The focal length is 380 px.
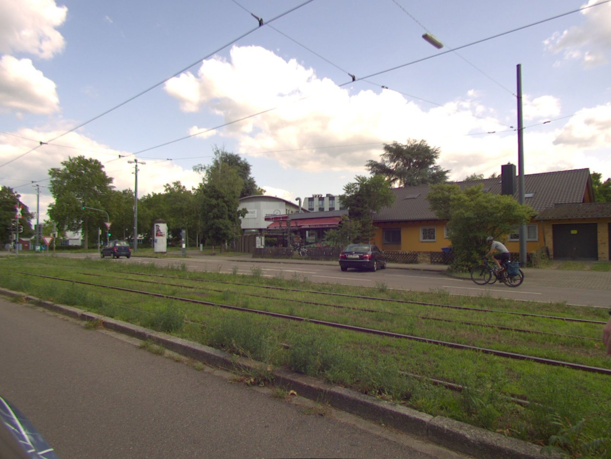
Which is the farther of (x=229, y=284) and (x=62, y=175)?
(x=62, y=175)

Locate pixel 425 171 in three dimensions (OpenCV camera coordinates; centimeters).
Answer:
(1827, -850, 5726)

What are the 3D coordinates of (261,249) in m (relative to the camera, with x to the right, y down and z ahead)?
(-4.00, 1.79, 35.28)

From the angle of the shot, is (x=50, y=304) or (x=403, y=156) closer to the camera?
(x=50, y=304)

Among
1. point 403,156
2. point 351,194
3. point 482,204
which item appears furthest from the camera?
point 403,156

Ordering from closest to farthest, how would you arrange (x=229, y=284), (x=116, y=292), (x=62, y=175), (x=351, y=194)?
(x=116, y=292), (x=229, y=284), (x=351, y=194), (x=62, y=175)

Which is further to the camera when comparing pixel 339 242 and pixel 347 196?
pixel 347 196

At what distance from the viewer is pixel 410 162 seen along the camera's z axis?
203 ft

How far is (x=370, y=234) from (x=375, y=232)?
3265 mm

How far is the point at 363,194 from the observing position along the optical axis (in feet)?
107

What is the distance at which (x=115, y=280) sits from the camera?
1539cm

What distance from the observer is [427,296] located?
9.69m

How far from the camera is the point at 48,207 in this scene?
70115 millimetres

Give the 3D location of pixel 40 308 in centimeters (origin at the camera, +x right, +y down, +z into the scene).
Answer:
(-576, 167, 848)

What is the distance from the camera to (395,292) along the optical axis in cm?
1031

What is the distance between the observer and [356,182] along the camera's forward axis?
33668mm

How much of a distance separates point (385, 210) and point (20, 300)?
105 ft

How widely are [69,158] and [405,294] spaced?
85157 mm

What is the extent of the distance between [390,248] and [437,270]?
13965mm

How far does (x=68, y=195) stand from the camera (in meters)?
71.5

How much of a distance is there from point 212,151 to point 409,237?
29.2m

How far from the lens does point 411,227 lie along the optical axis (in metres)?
33.8

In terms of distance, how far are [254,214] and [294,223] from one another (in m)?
33.4
